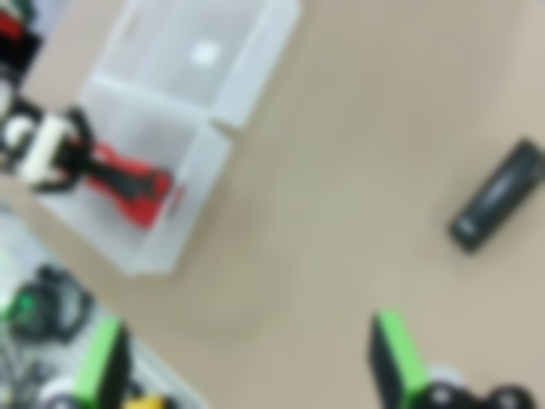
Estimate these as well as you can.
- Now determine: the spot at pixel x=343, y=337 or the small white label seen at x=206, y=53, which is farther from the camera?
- The small white label seen at x=206, y=53 is further away.
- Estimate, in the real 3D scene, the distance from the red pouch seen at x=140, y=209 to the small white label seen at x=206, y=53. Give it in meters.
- Approximately 0.265m.
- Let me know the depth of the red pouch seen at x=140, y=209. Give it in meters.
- Maybe 0.555m.
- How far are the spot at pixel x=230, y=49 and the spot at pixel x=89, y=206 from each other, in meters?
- Estimated: 0.337m.
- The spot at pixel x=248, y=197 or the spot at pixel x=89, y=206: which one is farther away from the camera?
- the spot at pixel x=89, y=206
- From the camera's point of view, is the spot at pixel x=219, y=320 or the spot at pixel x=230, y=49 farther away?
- The spot at pixel x=230, y=49, I'd say.
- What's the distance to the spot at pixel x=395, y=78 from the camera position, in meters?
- Close to 0.498m.
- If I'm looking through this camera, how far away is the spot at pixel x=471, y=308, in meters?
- Its depth is about 0.399m.
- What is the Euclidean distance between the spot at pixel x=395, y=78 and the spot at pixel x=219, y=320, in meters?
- Around 0.352m, point to point.
